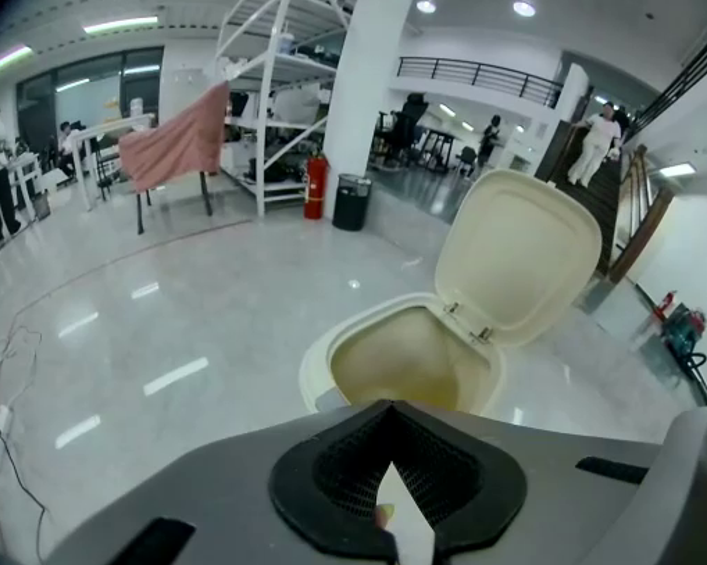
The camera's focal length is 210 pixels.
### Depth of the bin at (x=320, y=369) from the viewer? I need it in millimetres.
221 mm

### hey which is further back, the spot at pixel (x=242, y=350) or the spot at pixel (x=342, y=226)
the spot at pixel (x=342, y=226)

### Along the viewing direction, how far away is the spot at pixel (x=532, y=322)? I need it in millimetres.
221 mm

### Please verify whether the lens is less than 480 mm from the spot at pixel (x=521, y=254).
yes

